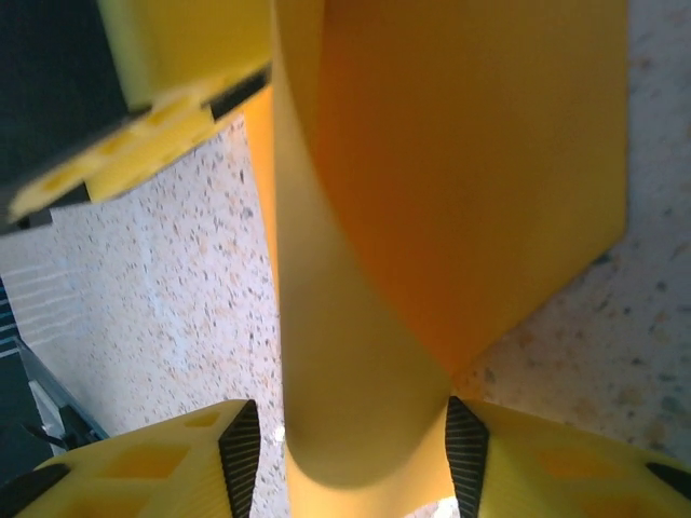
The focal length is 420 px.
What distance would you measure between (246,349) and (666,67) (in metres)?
0.148

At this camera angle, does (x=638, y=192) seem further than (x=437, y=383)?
No

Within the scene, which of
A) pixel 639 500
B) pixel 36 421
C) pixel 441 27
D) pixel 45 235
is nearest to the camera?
pixel 639 500

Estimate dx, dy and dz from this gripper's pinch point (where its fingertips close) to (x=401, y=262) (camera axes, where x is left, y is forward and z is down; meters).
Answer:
(-0.011, 0.008, -0.035)

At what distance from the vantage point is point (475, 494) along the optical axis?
3.04 inches

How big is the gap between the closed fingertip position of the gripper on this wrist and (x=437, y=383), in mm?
22

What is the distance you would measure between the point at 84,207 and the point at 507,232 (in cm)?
25.0

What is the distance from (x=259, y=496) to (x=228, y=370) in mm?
65

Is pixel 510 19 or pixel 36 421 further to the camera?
pixel 36 421

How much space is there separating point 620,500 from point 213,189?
0.138 meters

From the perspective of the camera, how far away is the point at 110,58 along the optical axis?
62 millimetres

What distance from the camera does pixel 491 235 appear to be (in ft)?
0.279

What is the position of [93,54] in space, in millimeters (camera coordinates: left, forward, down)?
(37, 62, -31)

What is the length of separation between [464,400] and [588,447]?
0.024m

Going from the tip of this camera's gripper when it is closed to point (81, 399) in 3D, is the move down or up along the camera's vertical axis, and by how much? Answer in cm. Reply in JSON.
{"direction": "down", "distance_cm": 10.0}

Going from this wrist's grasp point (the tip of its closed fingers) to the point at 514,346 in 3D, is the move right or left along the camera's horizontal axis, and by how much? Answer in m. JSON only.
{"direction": "right", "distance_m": 0.034}

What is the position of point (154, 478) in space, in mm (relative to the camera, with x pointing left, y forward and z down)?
(28, 61, 31)

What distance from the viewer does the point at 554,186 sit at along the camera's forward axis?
0.075m

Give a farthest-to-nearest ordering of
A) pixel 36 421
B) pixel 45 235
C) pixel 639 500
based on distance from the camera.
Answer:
pixel 36 421
pixel 45 235
pixel 639 500

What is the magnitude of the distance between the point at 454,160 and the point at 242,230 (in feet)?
0.271

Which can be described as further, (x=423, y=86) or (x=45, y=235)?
(x=45, y=235)

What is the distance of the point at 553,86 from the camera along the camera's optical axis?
0.071 m

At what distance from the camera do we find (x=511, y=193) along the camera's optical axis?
0.080 m

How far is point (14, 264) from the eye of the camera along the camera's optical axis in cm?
45.2

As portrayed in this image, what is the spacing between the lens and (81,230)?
26.3 cm

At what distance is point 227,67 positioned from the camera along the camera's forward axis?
0.076 m

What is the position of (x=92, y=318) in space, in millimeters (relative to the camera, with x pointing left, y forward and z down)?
(184, 302, 40)
